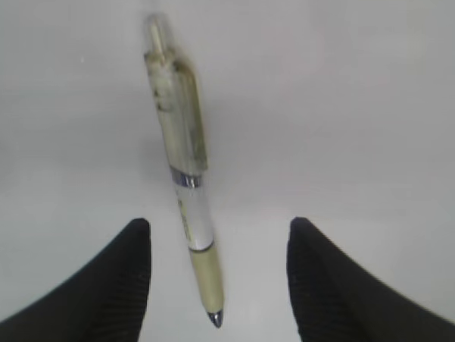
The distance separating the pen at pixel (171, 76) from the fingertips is 59 millimetres.
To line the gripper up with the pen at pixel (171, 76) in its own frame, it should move 17 millimetres to the left and 50 millimetres up.
